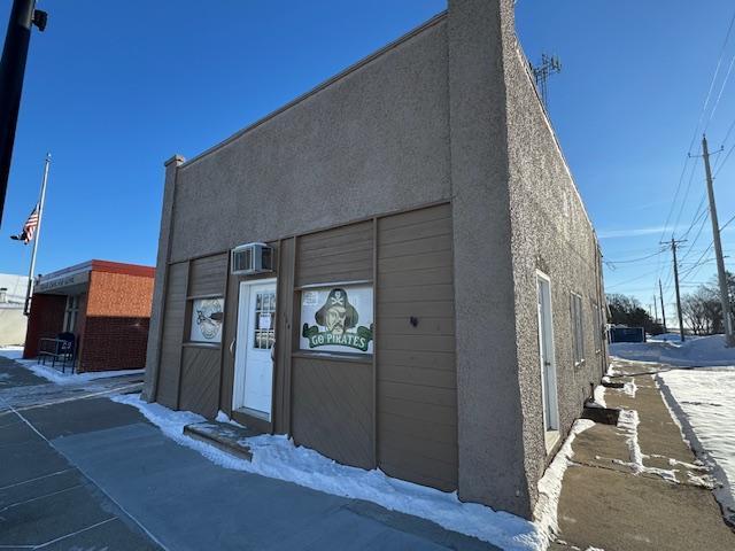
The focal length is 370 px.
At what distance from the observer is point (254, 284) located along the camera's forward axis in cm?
615

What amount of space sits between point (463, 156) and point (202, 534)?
4058mm

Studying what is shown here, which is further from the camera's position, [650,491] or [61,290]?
[61,290]

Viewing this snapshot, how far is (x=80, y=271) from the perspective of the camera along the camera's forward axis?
12.9 meters

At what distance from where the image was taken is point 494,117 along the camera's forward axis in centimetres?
355

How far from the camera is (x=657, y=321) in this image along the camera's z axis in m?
52.4

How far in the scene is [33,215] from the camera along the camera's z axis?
1705 cm

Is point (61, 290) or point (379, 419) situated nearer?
point (379, 419)

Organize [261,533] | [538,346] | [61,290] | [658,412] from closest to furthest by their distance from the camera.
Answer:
[261,533] < [538,346] < [658,412] < [61,290]

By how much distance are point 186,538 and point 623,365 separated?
1814 centimetres

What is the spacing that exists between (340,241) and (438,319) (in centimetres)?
175

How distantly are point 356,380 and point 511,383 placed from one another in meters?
1.81

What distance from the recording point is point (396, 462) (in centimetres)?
387

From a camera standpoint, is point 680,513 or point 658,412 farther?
point 658,412

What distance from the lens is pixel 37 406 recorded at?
759 cm

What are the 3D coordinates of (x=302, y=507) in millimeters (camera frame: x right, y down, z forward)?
(-597, 2141, 3447)

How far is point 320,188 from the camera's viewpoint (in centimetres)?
511

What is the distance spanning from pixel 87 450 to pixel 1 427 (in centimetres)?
251

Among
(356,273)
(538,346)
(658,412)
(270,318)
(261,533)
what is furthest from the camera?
(658,412)

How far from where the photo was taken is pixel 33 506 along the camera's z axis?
354 centimetres

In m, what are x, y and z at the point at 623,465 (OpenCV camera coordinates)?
(3.03, 2.25, 4.43)

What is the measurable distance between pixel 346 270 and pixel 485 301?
6.28 ft

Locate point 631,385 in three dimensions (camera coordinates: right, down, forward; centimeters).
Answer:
(749, 312, 1064)
